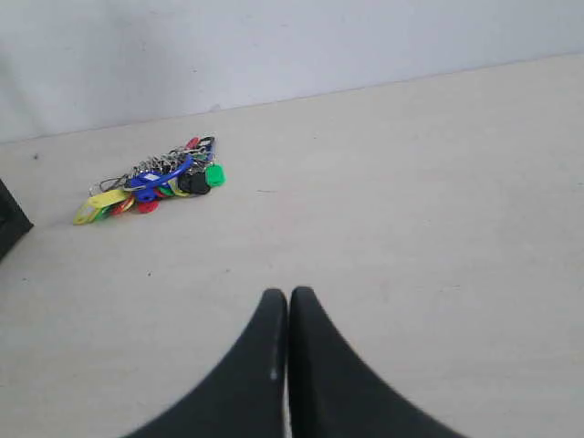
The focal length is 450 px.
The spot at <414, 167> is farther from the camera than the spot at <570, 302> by 6.5 inches.
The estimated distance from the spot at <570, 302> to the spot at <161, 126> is 22.9 inches.
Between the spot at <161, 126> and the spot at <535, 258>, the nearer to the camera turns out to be the spot at <535, 258>.
